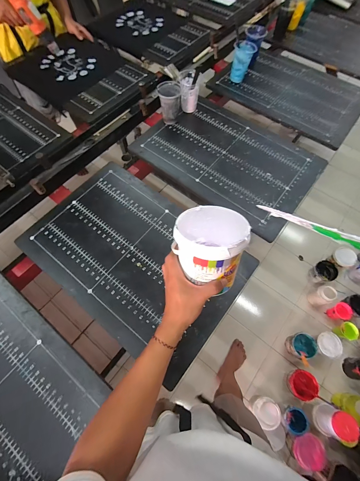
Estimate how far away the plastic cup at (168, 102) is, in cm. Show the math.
Endpoints: (165, 81), (174, 123)
True size ≈ 15.9 cm
Size in pixels = sqrt((174 - 165)^2 + (123 - 81)^2) = 43 px
Focal length ≈ 230 px
Depth = focal length * true size / size in pixels = 230 * 15.9 / 43 = 85.0 cm
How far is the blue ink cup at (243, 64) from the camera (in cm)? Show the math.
Endpoints: (250, 41), (231, 82)
True size ≈ 18.6 cm
Size in pixels = sqrt((250 - 231)^2 + (82 - 41)^2) = 45 px
Depth = focal length * true size / size in pixels = 230 * 18.6 / 45 = 95.1 cm
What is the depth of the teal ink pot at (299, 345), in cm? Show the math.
Endpoints: (284, 345), (317, 345)
True size ≈ 17.5 cm
Size in pixels = 317 - 284 = 33 px
Depth = focal length * true size / size in pixels = 230 * 17.5 / 33 = 122.0 cm
